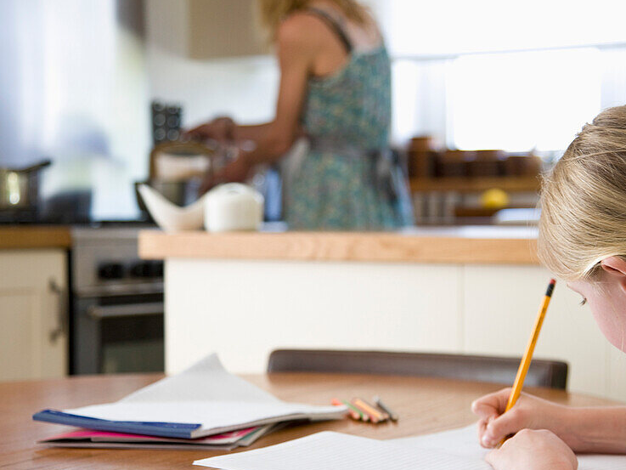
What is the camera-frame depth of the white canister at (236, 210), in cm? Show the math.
Edge pixels: (203, 207), (263, 207)
Actual span across the view: about 14.0 cm
Span in the image = 263 - 203 = 60 px
Focal length: about 930 px
Distance from the camera = focal length * actual span / span in the image = 930 * 14.0 / 60 = 217.0 cm
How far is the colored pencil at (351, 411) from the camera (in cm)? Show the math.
Edge pixels: (333, 398), (365, 421)
Actual span across the view: about 4.6 cm
Span in the image = sqrt((365 - 333)^2 + (421 - 398)^2) = 39 px
Distance from the camera = focal length * actual span / span in the image = 930 * 4.6 / 39 = 109.7 cm
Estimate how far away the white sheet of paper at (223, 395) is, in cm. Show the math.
Edge pixels: (68, 411), (345, 413)
Actual span across the view: about 32.3 cm
Span in the image = sqrt((345 - 68)^2 + (413 - 411)^2) = 277 px
Distance from the camera = focal length * actual span / span in the image = 930 * 32.3 / 277 = 108.4 cm
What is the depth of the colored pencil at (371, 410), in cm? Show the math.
Edge pixels: (353, 399), (384, 421)
Actual span across the view: about 4.5 cm
Span in the image = sqrt((384 - 353)^2 + (421 - 399)^2) = 38 px
Distance from the camera = focal length * actual span / span in the image = 930 * 4.5 / 38 = 110.1 cm
